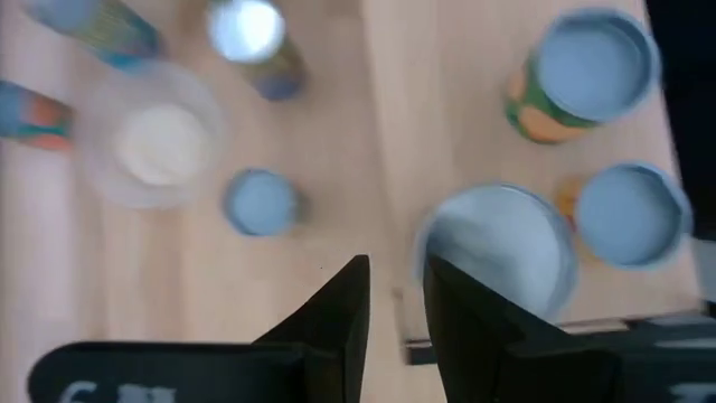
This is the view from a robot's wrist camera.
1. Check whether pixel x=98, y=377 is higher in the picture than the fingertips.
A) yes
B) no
B)
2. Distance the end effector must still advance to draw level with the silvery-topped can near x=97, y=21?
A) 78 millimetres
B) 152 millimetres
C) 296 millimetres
C)
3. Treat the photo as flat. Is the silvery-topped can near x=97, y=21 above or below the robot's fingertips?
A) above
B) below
A)
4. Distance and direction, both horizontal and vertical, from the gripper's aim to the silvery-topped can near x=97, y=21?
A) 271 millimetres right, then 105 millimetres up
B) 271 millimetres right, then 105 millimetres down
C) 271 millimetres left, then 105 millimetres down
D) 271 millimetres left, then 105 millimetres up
D)
